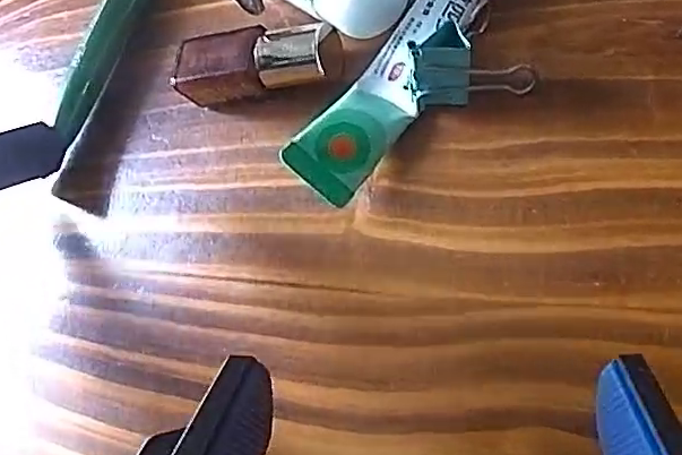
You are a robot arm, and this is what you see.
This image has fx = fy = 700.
depth reading for the small brown bottle @ column 242, row 63: 21 centimetres
the small brown bottle @ column 242, row 63 width, estimated: 2 centimetres
